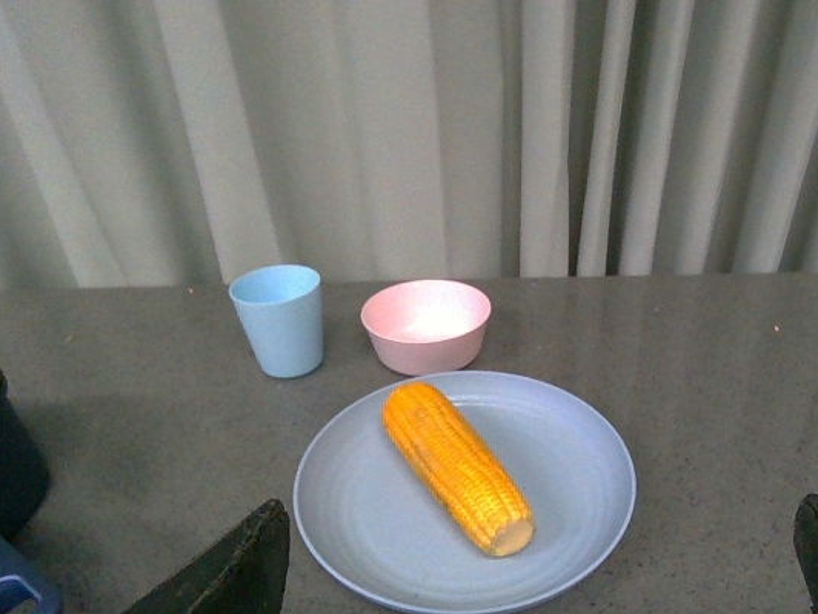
<question>Find the true width of the corn. Give it in m.</question>
<answer>I'd estimate 0.04 metres.</answer>
